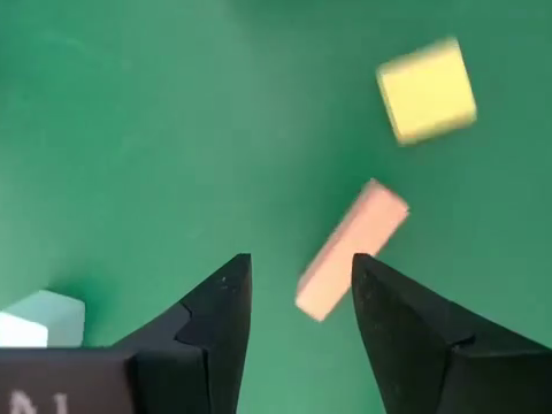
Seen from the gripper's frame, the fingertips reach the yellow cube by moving 0.051 metres right, 0.050 metres up and 0.057 metres forward.
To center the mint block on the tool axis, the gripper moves 0.128 metres left and 0.061 metres down.
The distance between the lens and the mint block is 0.189 metres.
